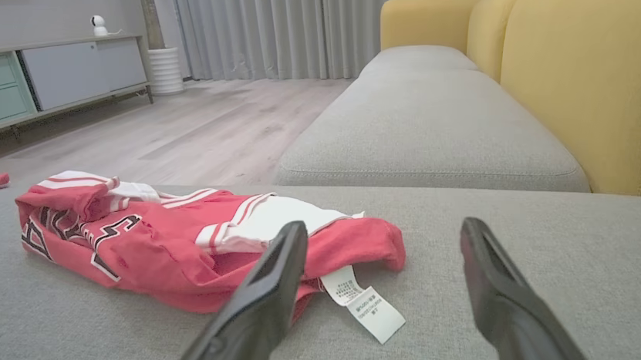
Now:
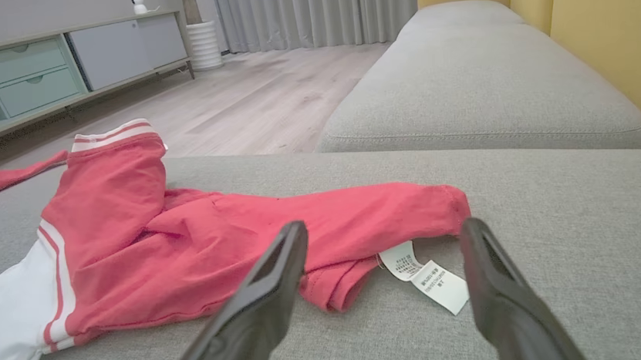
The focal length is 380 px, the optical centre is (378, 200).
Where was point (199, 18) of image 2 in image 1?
[162, 43]
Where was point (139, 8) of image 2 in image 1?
[99, 30]
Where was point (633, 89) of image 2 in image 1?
[568, 136]
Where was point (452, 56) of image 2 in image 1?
[407, 98]
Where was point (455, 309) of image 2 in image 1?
[383, 339]
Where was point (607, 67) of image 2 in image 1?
[547, 115]
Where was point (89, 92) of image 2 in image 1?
[38, 111]
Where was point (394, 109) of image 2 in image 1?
[348, 146]
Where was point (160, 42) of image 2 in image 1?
[119, 65]
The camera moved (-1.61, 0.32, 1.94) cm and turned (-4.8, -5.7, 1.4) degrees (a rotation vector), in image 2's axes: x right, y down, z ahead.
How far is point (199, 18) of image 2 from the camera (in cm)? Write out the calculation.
Same point in image 1: (162, 43)
Lens distortion: small
Without the rotation = (162, 43) rotated by (4.8, 5.7, -1.4) degrees = (199, 18)
Disparity in x = 199 − 199 = 0 px, too small to triangulate
Depth by eye ≈ 319.5 cm
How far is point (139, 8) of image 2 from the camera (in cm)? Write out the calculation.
Same point in image 1: (99, 30)
Lens distortion: too large to triangulate
Depth by eye ≈ 255.7 cm
